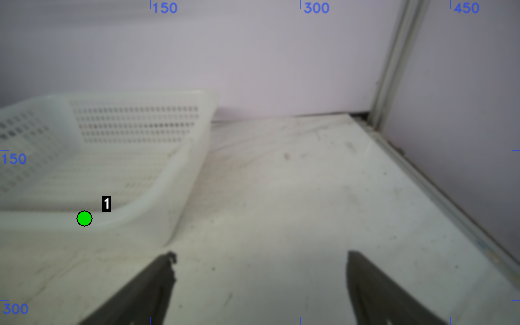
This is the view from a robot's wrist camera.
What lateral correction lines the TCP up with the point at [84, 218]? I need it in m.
0.121 metres to the left.
